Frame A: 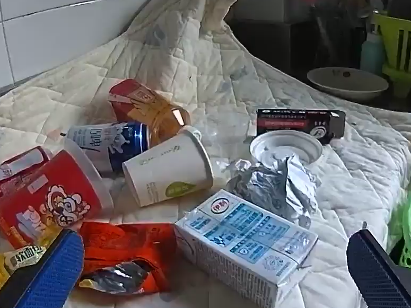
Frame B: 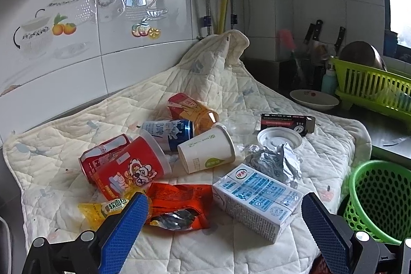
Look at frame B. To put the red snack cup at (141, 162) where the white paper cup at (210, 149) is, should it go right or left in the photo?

Right

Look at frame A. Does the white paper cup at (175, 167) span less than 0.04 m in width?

No

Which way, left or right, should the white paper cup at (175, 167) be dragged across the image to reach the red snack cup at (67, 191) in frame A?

Left

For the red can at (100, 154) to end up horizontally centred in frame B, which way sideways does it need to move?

Right

